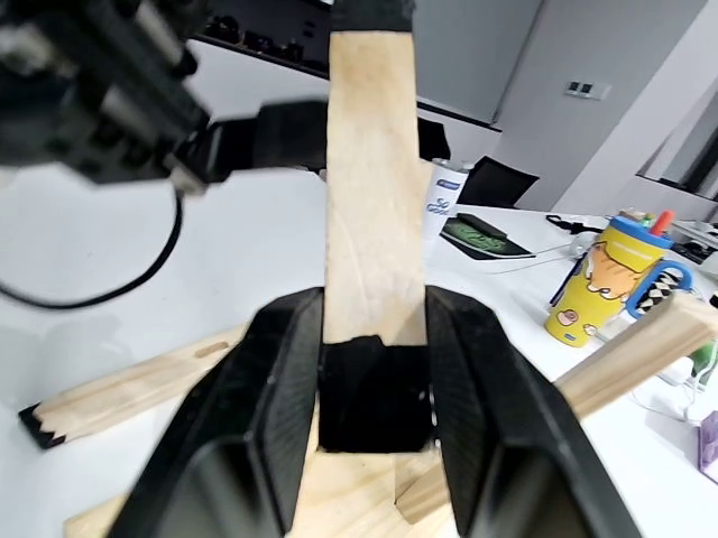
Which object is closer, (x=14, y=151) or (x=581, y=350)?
(x=14, y=151)

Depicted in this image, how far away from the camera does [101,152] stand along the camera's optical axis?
3.92 inches

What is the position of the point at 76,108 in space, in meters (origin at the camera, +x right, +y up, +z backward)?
(-0.074, 0.045, -0.087)

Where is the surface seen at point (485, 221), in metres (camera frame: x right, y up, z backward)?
(0.367, 0.194, -1.044)

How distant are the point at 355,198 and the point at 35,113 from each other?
0.084 metres

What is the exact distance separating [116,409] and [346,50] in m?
0.278

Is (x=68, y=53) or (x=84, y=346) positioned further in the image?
(x=84, y=346)

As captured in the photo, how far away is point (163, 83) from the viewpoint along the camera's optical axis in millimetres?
111

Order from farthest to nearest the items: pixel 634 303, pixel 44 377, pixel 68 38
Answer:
pixel 634 303, pixel 44 377, pixel 68 38

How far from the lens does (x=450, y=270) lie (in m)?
0.684

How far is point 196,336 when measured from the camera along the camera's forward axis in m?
0.346

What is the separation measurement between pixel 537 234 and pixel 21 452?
1.258 meters

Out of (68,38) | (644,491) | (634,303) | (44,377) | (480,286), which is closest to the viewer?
(68,38)

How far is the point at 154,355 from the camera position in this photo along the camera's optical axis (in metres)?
0.312

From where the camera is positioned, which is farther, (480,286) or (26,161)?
(480,286)

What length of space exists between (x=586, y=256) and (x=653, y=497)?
32.9 centimetres

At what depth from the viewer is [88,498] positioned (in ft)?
0.690

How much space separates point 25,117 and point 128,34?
37 millimetres

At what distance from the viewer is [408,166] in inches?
4.01

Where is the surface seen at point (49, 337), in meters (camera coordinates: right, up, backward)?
(-0.276, -0.046, -0.297)

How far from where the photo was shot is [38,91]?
85mm

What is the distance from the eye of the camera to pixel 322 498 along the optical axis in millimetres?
232

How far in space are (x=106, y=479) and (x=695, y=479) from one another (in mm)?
580
